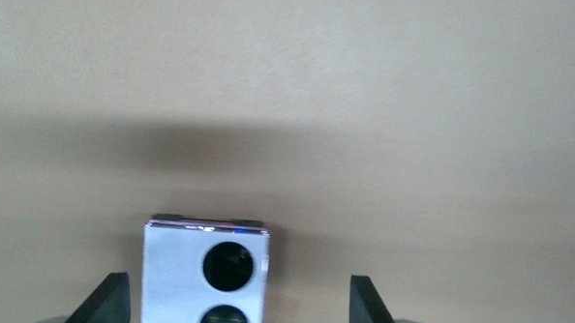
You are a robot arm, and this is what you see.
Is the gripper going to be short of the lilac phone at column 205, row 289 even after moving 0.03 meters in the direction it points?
Yes
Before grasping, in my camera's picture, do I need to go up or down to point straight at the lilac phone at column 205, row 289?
Down
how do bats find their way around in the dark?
most of them make high-pitched calls and listen for the echoes.
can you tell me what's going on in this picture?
a pale silvery-lilac phone with two round black camera lenses sits at the bottom of the view on a plain beige surface. the dark tips of a gripper show on either side of it, and soft shadows fall across the surface.
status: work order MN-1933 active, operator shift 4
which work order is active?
MN-1933
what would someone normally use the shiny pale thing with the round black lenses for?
calls, messages and taking photos
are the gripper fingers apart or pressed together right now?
apart
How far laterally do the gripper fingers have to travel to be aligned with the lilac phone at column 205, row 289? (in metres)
0.027 meters left
